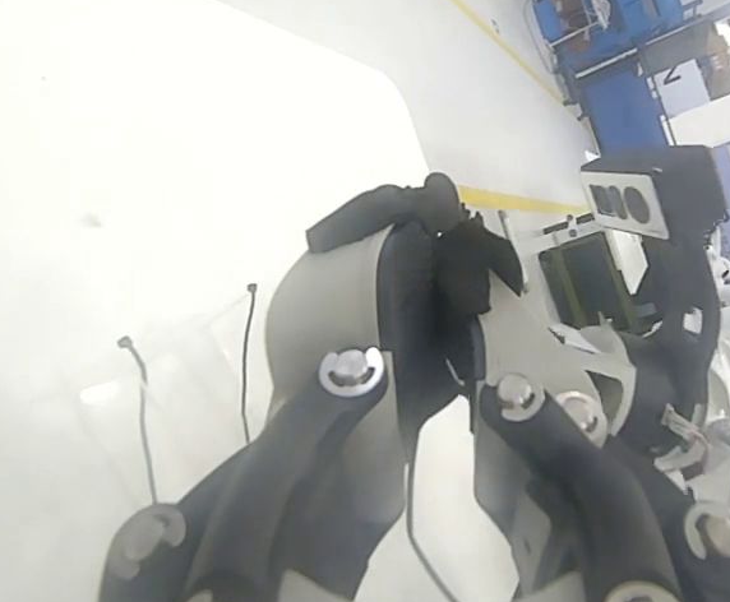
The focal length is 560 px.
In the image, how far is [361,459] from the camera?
0.095 metres

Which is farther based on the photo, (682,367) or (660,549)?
(682,367)

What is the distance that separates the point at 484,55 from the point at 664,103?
2.621 meters

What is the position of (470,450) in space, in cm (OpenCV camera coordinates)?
(11.7, 15.4, 60.4)

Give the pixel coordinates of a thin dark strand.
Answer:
(426, 560)

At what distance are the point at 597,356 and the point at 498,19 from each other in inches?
179.69

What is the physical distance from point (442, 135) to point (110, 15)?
2412mm

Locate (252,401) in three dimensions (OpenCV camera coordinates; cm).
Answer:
(-6.6, 6.0, 38.3)

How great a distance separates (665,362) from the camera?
0.242 metres

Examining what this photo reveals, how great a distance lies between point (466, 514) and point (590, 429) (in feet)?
1.662

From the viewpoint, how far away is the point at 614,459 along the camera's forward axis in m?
0.081

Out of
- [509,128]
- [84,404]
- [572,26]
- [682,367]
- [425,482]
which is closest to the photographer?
[682,367]

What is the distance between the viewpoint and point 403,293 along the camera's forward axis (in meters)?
0.123

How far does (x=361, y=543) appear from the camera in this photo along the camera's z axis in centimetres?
9.8

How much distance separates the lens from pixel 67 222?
31.5 centimetres

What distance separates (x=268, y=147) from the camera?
47.0 cm

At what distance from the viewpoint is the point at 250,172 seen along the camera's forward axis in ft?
1.459

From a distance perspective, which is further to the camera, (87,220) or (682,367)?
(87,220)
